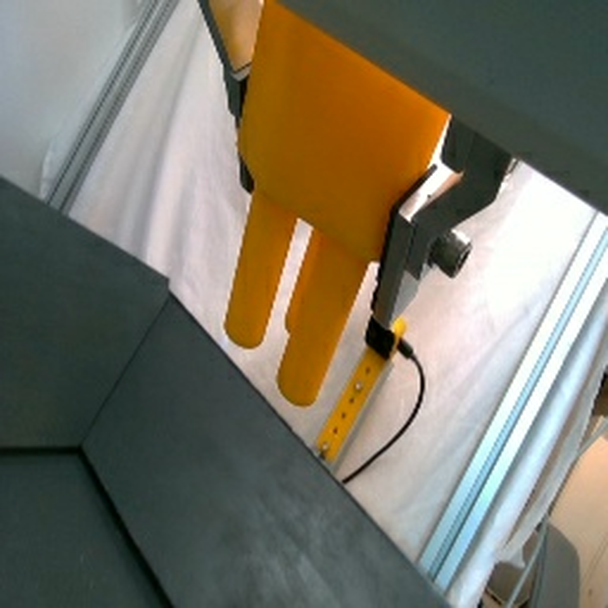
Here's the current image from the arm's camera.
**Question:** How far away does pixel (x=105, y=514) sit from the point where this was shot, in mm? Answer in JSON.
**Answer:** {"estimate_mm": 396}

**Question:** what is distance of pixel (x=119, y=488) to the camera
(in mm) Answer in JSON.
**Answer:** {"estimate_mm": 411}

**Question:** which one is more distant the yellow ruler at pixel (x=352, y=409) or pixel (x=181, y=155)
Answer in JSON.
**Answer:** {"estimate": "pixel (x=181, y=155)"}

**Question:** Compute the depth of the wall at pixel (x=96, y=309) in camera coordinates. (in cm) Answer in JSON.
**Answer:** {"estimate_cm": 47.0}

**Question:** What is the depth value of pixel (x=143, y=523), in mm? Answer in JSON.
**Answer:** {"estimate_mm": 392}

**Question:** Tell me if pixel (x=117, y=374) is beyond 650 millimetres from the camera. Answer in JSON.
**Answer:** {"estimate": false}

